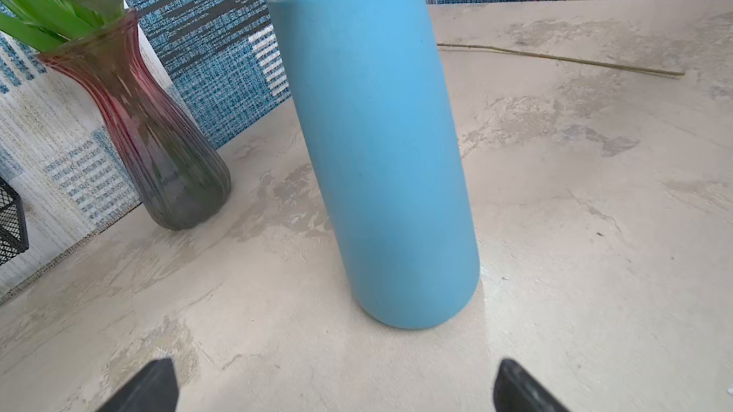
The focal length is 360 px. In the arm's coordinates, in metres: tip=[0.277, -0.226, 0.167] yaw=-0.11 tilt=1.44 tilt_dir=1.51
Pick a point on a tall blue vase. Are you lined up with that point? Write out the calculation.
Tall blue vase: pixel (353, 28)
Spot straight below the gripper: below the picture
Error right in the picture ~ 0.027 m
Error up in the picture ~ 0.108 m
Picture right, in the arm's axes = (cos(yaw), sin(yaw)) = (cos(-0.11), sin(-0.11)) = (0.994, -0.110)
Picture up, in the arm's axes = (-sin(yaw), cos(yaw)) = (0.110, 0.994)
Move = error right * picture right + error up * picture up = 0.027 * (0.994, -0.110) + 0.108 * (0.110, 0.994) = (0.039, 0.104) m
Target = tip + move = (0.277, -0.226) + (0.039, 0.104) = (0.316, -0.122) m
Distance to move = sqrt(0.039**2 + 0.104**2) = 0.111 m
Lined up (within 0.02 m)? 0.111 >= 0.02, so no
